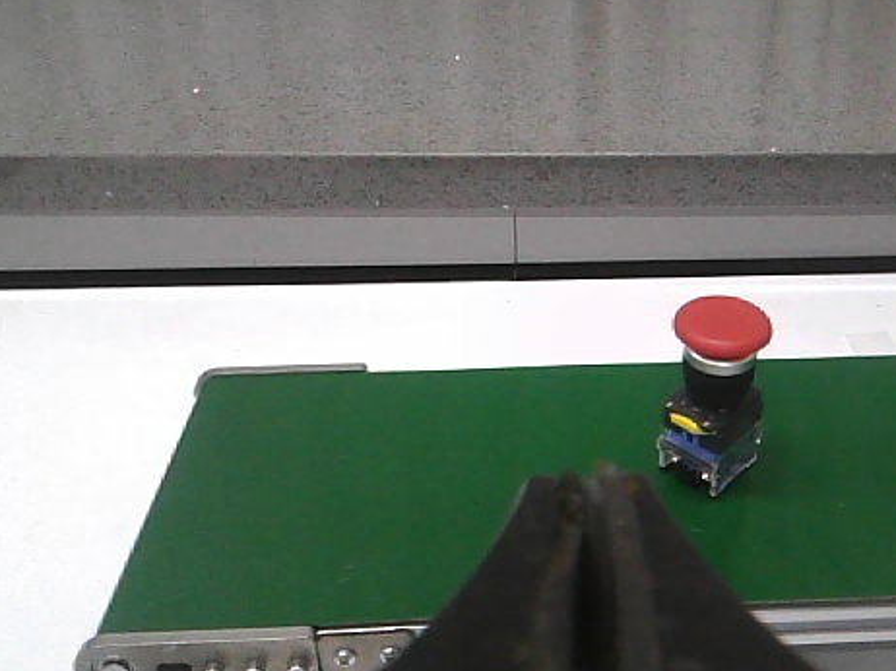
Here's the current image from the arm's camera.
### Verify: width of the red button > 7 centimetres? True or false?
False

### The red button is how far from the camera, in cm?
35.1

